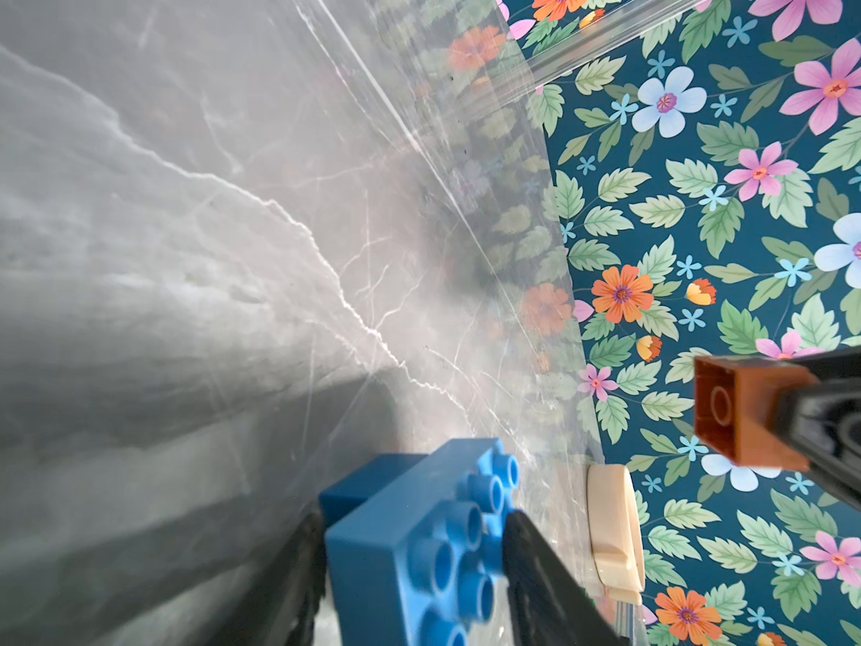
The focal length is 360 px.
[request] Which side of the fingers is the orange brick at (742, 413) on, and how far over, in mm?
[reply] 110 millimetres to the right.
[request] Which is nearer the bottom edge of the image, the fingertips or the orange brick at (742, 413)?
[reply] The fingertips are nearer the bottom of the image than the orange brick at (742, 413).
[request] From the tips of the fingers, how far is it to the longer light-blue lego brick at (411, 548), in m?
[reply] The longer light-blue lego brick at (411, 548) is 0.031 metres away.
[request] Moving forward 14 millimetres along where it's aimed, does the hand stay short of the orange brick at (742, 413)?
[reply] Yes
